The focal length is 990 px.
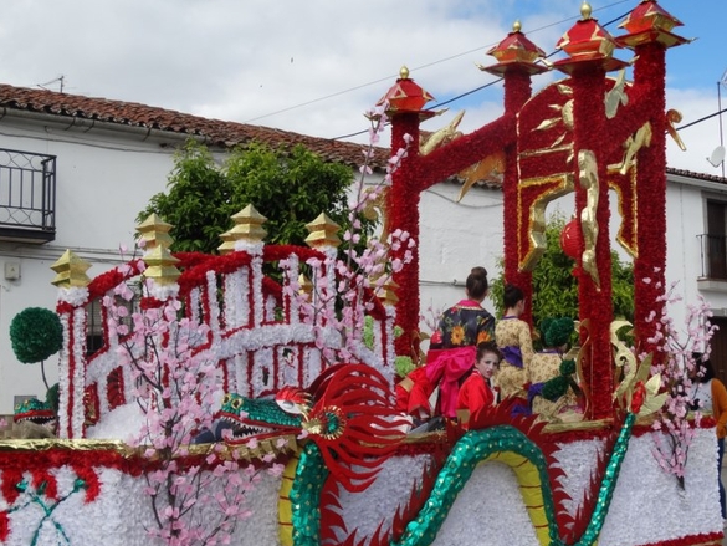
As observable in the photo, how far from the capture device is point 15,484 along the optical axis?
4.10m

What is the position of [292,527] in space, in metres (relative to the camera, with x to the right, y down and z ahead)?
(-0.31, 1.12, 4.36)

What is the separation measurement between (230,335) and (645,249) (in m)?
3.77

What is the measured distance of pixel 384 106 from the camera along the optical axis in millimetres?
5025

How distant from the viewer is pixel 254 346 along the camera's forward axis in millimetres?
4982

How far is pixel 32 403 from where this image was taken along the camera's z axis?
633cm

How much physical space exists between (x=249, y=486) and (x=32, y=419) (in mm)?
2577

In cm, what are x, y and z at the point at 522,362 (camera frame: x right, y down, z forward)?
(117, 66, 728)

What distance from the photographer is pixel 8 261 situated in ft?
45.7

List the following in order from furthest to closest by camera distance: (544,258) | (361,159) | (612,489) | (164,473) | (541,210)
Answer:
(361,159) > (544,258) > (541,210) > (612,489) > (164,473)

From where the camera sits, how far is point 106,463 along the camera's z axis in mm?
3886

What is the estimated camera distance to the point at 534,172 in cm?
833

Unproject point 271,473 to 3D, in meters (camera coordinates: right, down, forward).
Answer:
(-0.39, 0.86, 4.25)

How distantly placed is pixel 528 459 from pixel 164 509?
237 centimetres

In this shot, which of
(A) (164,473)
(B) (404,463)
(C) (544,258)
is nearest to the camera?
(A) (164,473)

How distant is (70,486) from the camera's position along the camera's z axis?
13.0ft

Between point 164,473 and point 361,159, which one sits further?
point 361,159

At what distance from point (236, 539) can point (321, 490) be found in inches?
18.2

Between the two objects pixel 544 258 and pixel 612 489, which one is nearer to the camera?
pixel 612 489

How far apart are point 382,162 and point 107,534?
13393 mm

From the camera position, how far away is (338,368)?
464 centimetres

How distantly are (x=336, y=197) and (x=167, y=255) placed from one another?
298 inches
